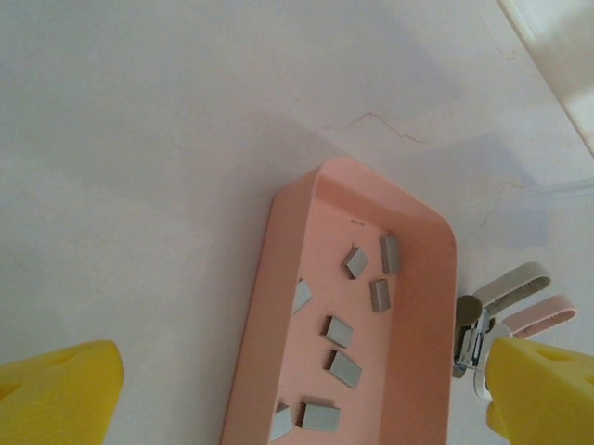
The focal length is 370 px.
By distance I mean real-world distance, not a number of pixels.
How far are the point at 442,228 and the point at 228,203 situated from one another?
5.60 inches

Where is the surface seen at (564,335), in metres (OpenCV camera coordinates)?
(0.359, 0.152, 0.484)

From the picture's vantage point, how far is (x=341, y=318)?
8.88 inches

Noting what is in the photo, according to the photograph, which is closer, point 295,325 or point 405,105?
point 295,325

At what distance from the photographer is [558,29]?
1.618 ft

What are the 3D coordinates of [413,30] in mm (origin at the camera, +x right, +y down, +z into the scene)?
(104, -172, 324)

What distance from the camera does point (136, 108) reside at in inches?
6.43

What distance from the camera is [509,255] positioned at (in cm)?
39.8

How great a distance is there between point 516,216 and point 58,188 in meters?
0.450

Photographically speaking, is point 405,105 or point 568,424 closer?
point 568,424

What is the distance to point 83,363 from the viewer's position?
0.080m

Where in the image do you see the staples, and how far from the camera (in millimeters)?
[345,368], 218 millimeters

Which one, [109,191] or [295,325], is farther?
[295,325]

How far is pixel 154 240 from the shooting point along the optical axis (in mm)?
161

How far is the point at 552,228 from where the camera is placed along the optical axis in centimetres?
50.1

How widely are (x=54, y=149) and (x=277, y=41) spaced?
140 mm

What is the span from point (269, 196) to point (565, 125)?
623 mm

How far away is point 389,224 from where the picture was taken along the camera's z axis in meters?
0.251
